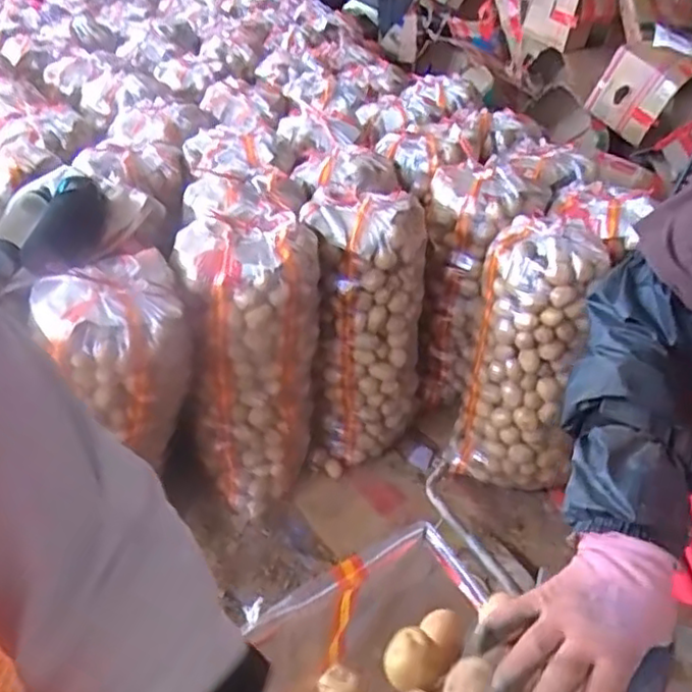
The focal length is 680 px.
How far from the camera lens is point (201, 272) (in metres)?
1.227

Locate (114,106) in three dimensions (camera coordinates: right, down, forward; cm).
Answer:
(-62.0, -64.3, 180.7)

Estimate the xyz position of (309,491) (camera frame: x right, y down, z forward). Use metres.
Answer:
(-0.080, 0.319, 1.501)

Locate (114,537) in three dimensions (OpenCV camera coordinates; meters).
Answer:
(-0.102, 0.084, 0.303)

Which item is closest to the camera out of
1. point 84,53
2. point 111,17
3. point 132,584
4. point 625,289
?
point 132,584

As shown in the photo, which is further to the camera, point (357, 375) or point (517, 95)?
point (517, 95)

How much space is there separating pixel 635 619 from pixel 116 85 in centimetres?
186.8

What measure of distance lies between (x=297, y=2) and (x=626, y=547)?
7.859 ft

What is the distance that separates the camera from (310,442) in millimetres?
1649

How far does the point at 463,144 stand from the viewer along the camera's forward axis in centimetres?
155.0

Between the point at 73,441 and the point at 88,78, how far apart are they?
1.909 meters

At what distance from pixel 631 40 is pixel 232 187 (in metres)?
1.573

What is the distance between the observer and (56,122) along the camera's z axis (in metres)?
1.646

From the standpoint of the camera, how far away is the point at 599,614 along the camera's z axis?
47.5 cm

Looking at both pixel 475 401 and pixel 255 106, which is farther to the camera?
pixel 255 106

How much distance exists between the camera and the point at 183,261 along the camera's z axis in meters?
1.240

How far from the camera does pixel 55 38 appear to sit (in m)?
2.095

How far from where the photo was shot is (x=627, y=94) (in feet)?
8.126

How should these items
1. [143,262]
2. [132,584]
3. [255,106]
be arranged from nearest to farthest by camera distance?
[132,584]
[143,262]
[255,106]

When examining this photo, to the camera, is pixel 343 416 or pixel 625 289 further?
pixel 343 416

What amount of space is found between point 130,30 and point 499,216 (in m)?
1.452

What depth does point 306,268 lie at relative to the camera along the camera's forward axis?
4.157 feet

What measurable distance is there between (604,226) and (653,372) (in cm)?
111.8
